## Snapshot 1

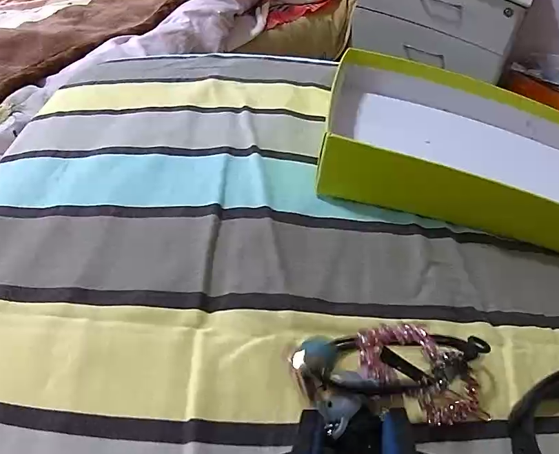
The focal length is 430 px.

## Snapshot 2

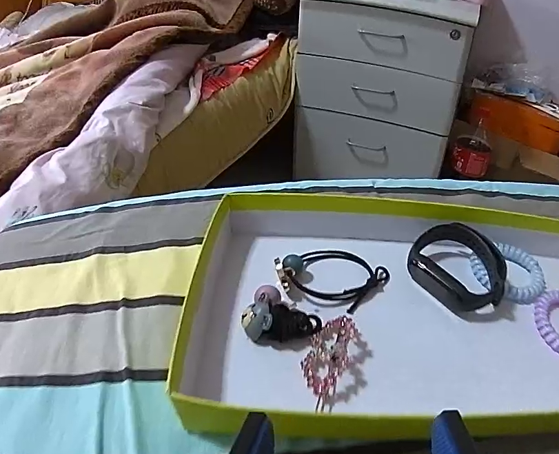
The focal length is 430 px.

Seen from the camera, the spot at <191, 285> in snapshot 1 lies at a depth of 165 millimetres.
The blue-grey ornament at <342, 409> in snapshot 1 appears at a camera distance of 126 millimetres.
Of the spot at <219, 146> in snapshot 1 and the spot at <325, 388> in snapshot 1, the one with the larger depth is the spot at <219, 146> in snapshot 1.
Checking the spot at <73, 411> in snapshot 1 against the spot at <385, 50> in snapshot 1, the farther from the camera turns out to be the spot at <385, 50> in snapshot 1.
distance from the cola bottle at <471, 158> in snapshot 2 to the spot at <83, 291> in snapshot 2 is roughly 1005 millimetres
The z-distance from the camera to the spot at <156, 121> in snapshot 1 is 259 millimetres.
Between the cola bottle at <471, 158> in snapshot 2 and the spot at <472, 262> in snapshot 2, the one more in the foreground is the spot at <472, 262> in snapshot 2.
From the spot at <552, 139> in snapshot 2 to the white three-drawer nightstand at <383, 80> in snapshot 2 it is 532 millimetres.
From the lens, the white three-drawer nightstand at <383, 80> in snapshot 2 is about 917 millimetres away.
